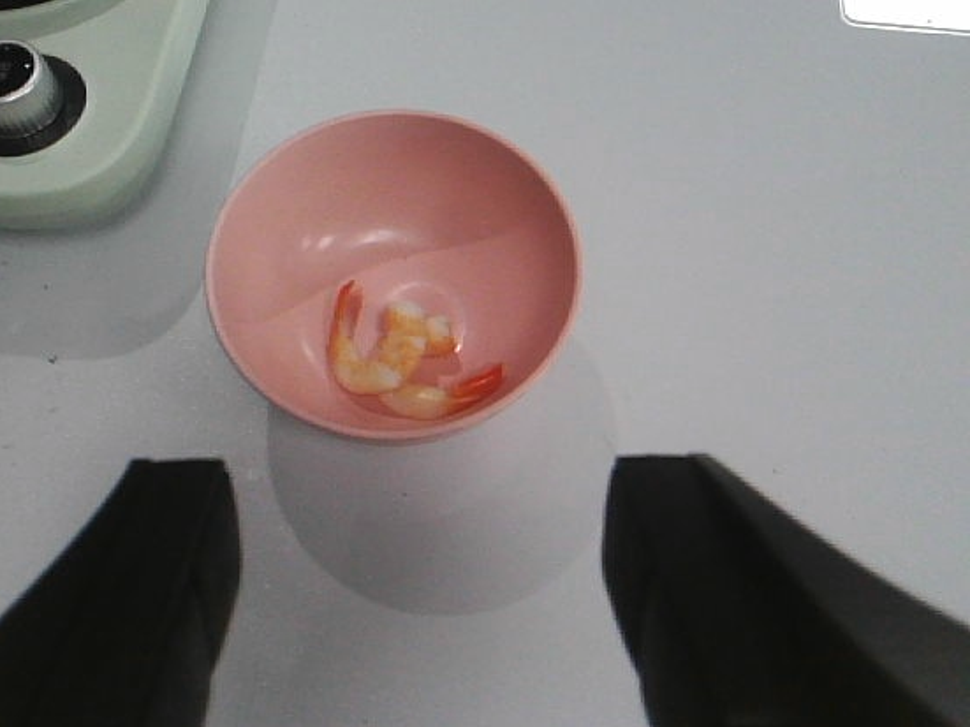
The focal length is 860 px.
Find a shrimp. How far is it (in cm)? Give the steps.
Pixel: (412, 400)
Edge pixels: (390, 408), (499, 385)
Apparent span = sqrt((499 - 390)**2 + (408 - 385)**2) = 111 px
True span ~ 4.1 cm
Distance from the camera = focal length * true span / apparent span = 860 * 4.1 / 111 = 31.8 cm
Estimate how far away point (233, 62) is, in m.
0.430
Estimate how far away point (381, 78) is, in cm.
42.3
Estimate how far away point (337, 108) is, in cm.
41.6
